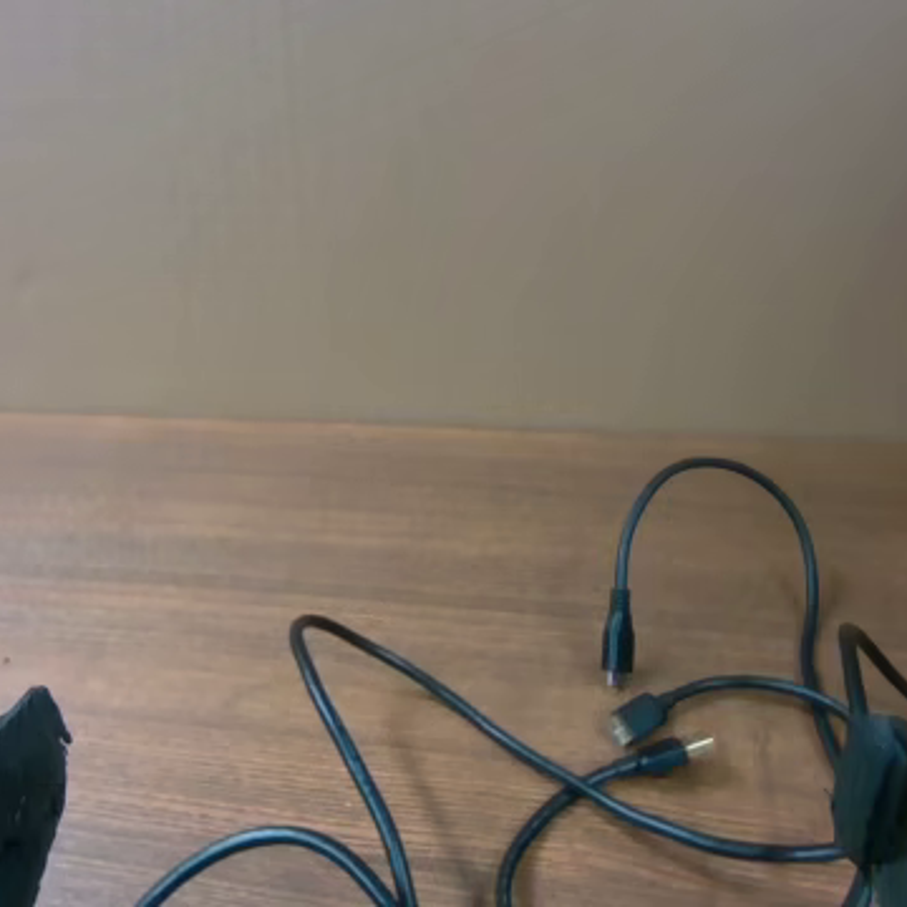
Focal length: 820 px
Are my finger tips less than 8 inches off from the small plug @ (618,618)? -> no
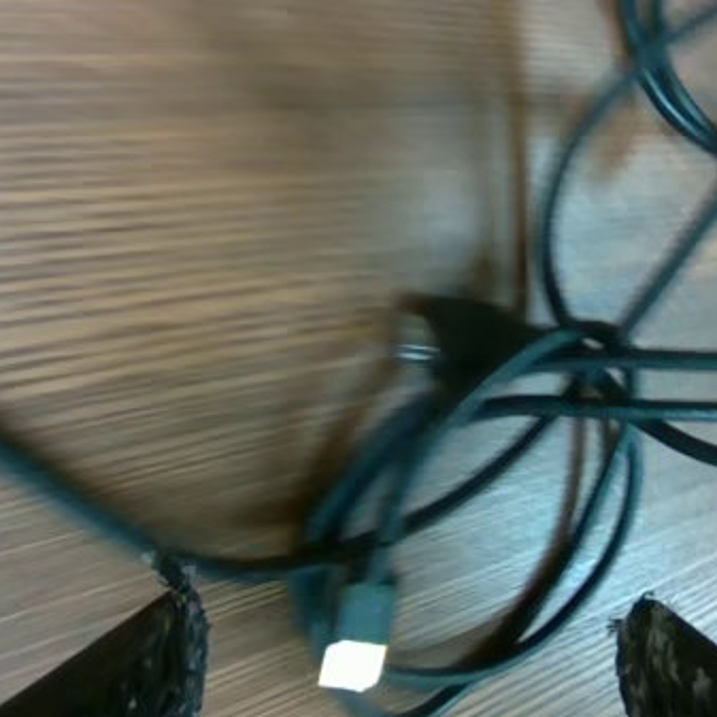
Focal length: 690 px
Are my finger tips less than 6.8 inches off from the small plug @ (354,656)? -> yes
